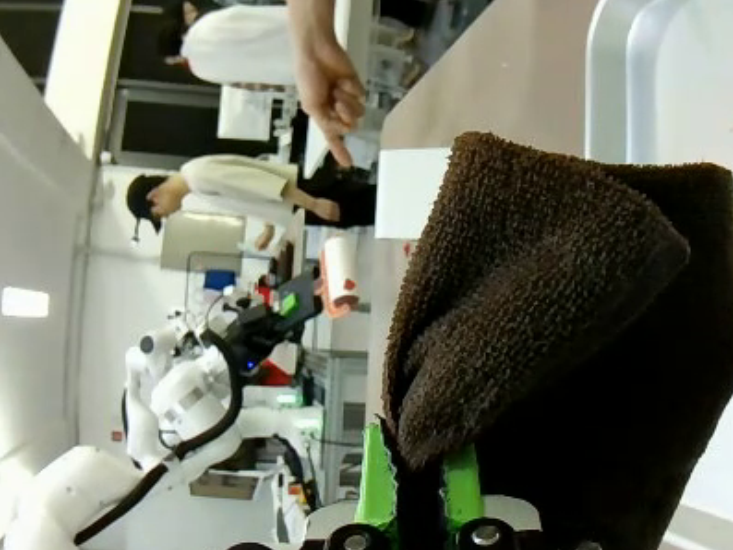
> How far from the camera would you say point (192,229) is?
From the viewpoint of this photo, point (192,229) is 612.8 centimetres away.
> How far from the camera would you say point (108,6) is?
From the viewpoint of this photo, point (108,6) is 594.2 centimetres away.
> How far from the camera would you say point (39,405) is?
From the viewpoint of this photo, point (39,405) is 463.3 centimetres away.
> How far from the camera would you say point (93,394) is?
From the viewpoint of this photo, point (93,394) is 581.3 centimetres away.
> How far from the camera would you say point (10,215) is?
From the viewpoint of this photo, point (10,215) is 392.2 centimetres away.
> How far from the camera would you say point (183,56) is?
From the viewpoint of this photo, point (183,56) is 395.5 centimetres away.
